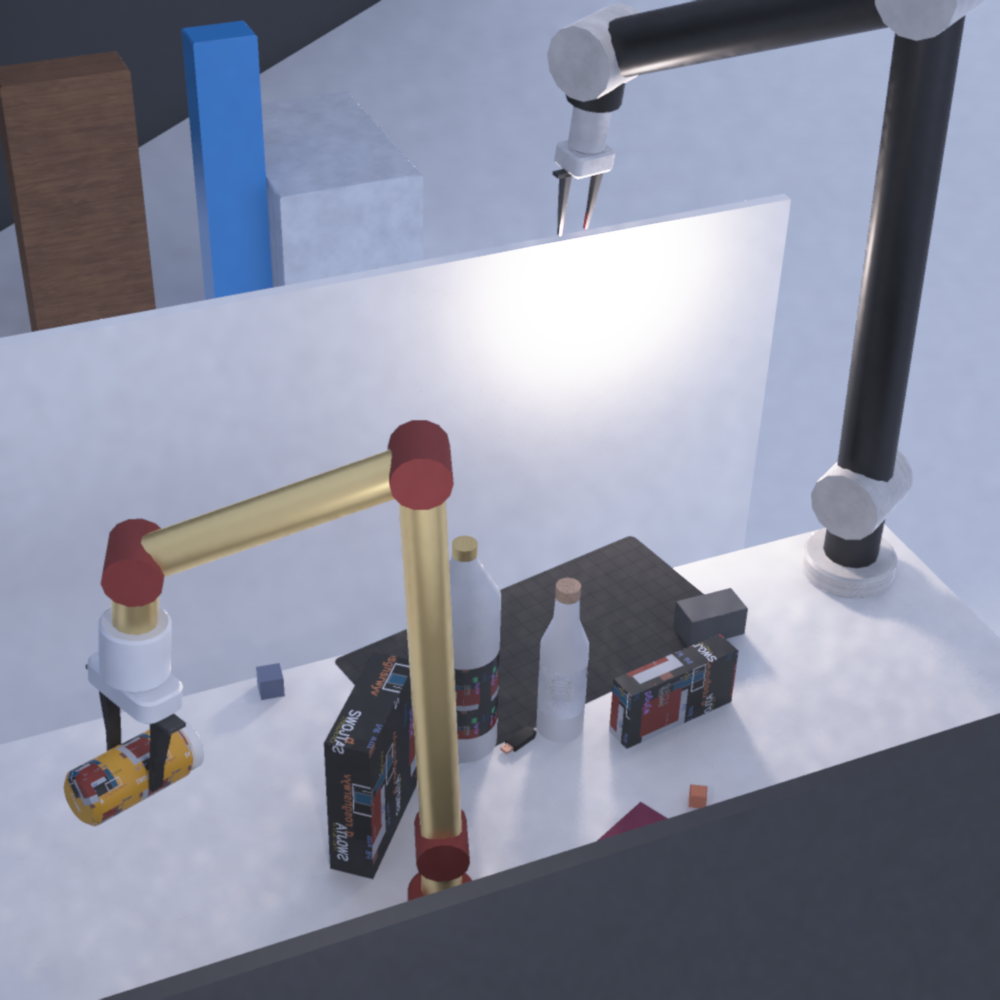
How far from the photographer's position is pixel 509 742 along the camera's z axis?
2.149 metres

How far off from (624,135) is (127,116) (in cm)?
189.9

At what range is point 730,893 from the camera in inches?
67.93

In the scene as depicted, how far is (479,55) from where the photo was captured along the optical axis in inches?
229.26

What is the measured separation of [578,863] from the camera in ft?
5.243

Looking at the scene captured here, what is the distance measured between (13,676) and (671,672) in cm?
100.8

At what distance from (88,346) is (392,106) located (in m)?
3.366

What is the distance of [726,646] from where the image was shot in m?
2.184

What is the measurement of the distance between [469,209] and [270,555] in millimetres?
2485

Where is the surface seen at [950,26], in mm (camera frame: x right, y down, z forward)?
(517, -543, 1963)

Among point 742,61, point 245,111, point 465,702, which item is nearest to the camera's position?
point 465,702

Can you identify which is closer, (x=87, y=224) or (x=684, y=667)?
(x=684, y=667)

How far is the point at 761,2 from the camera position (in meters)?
2.084

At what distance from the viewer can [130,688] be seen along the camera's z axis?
1674 millimetres

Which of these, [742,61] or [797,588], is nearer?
[797,588]

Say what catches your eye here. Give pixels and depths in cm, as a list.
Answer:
- box (672, 690): 214.4 cm

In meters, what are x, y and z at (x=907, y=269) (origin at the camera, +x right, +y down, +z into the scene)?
(0.509, -0.288, 2.138)

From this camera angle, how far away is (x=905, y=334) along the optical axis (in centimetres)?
219.7
